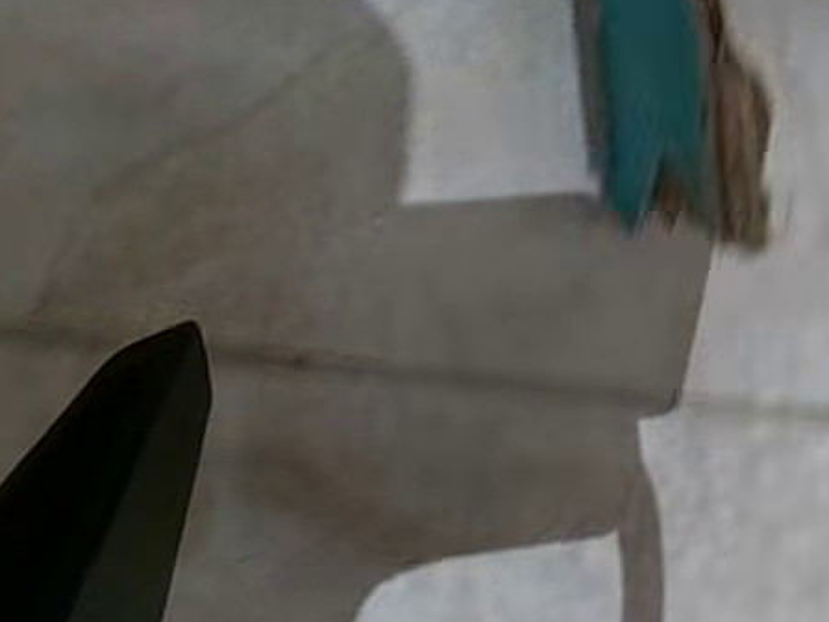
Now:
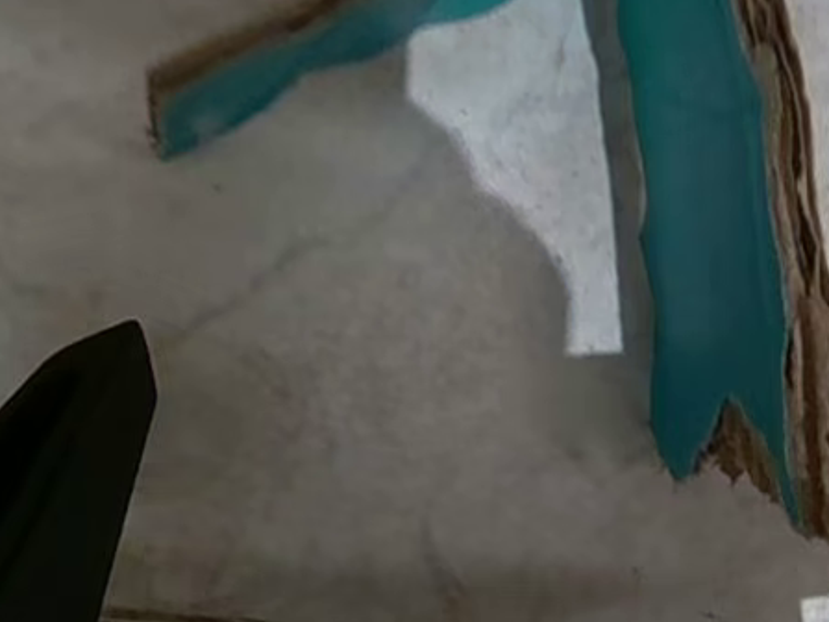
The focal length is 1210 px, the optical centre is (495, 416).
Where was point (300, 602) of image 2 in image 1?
[337, 338]
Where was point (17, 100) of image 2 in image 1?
out of view
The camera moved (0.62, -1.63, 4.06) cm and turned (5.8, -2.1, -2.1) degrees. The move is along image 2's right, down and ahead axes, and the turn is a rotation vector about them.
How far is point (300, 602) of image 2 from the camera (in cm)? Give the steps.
Match in image 1: (337, 338)
Lens distortion: small
Without the rotation = (337, 338) rotated by (-5.8, 2.1, 2.1) degrees = (383, 456)
Disparity in y = 456 - 602 = -146 px
Pixels from centre = 456 - 416 = 40 px
Depth = (focal length * move down - pixels from centre * move ahead) / disparity = (1210 * (-1.63) - 40 * 4.06) / (-146) = (-1972.3 - 162.4) / (-146) = -2134.7 / (-146) = 14.6 cm
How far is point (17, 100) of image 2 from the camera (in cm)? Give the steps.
Match in image 1: out of view, so can't triangulate
Estimated depth: about 12.9 cm
